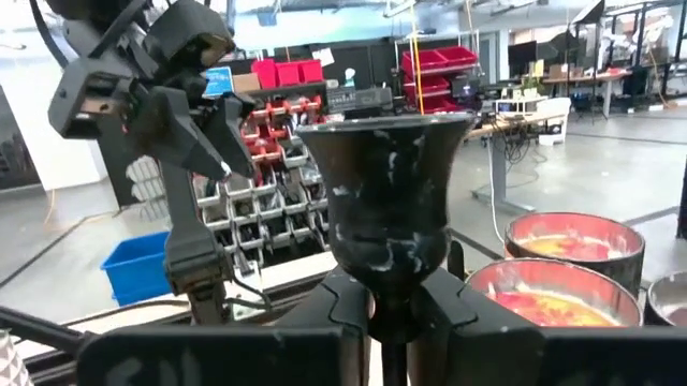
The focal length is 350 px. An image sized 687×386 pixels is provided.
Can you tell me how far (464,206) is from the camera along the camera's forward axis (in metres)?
3.048

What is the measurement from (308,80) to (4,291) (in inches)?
103.72

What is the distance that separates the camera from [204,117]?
1.042 feet

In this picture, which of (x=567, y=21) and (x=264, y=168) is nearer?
(x=264, y=168)

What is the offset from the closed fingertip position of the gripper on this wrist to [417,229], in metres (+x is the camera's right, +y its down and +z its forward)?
(0.005, -0.011, -0.035)

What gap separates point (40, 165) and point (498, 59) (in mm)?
6250

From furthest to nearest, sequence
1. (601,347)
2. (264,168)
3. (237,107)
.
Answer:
1. (264,168)
2. (237,107)
3. (601,347)

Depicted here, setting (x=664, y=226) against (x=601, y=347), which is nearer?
(x=601, y=347)

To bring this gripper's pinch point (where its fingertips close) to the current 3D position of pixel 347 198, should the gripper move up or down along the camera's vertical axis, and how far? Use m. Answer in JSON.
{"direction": "up", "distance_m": 0.018}

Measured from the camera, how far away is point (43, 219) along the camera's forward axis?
404.5cm

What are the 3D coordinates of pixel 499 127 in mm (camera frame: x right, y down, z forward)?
(1105, -483, 2462)

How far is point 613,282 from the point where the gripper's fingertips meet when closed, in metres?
0.137

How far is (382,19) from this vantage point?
15.522 ft

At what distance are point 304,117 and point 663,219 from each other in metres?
2.580

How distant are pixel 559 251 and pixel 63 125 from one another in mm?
320

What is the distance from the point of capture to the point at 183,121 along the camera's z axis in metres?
0.262

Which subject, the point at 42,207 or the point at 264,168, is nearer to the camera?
the point at 264,168

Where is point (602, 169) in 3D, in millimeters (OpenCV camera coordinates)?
(2606, -250, 3463)

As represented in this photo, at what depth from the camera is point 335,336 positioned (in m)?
0.034

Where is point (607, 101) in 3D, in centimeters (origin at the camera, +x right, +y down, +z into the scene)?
(408.2, -145.5, 533.0)

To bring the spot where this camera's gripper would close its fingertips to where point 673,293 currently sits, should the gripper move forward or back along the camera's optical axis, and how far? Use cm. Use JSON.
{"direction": "forward", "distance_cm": 4.6}

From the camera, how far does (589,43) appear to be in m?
5.101

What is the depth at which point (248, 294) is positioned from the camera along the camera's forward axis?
23.46 inches

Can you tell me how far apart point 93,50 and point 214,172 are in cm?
14.1

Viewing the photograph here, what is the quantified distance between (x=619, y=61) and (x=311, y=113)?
217.58 inches

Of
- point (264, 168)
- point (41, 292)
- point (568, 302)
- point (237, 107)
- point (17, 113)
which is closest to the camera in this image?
point (568, 302)

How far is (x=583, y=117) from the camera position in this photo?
5.633 metres
